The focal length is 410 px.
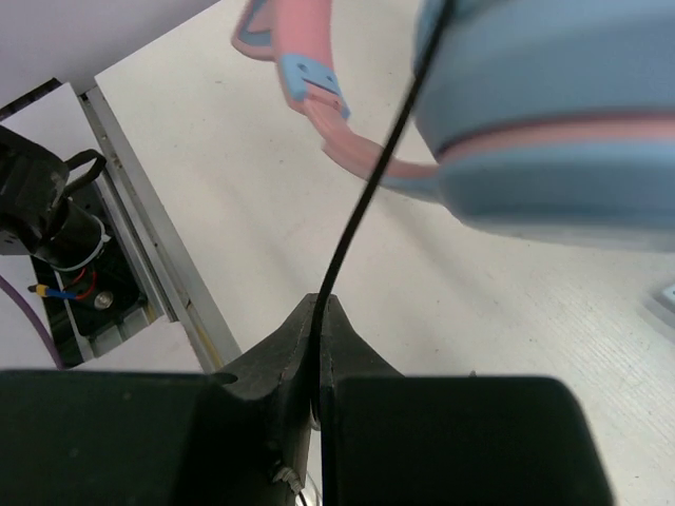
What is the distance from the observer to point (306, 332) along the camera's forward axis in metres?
0.10

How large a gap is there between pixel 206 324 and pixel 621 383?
341 millimetres

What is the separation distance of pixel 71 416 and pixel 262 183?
420 mm

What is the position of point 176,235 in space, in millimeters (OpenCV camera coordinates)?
(-172, -25, 439)

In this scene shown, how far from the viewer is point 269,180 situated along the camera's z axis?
1.435ft

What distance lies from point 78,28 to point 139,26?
79 mm

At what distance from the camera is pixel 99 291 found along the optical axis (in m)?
0.41

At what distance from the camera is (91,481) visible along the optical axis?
2.9cm

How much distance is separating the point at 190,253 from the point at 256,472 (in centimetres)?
39.0

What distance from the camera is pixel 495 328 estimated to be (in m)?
0.33

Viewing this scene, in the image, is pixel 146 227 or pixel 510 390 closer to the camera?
pixel 510 390

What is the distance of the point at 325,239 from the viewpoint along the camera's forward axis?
393 millimetres

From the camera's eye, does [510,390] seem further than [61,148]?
No

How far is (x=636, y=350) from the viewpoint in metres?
0.30

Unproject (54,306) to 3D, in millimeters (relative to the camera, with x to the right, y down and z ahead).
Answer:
(-294, 49, 423)

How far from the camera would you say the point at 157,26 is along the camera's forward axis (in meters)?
0.61
